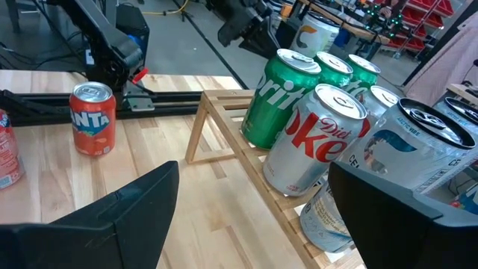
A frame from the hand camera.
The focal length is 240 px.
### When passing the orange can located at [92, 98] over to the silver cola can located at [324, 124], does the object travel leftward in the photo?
no

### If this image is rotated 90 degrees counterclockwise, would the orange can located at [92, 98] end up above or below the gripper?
below

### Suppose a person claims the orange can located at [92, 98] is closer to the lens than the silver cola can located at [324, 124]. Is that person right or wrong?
wrong

